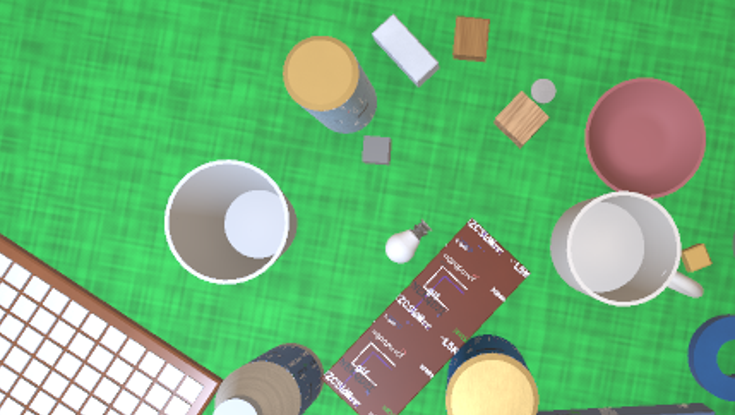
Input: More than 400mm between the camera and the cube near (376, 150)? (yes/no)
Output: Yes.
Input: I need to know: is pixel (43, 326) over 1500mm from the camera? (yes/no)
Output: No.
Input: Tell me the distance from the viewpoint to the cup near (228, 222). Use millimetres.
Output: 723mm.
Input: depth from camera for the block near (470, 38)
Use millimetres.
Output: 688mm.
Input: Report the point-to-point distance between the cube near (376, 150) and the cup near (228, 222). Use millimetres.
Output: 141mm.
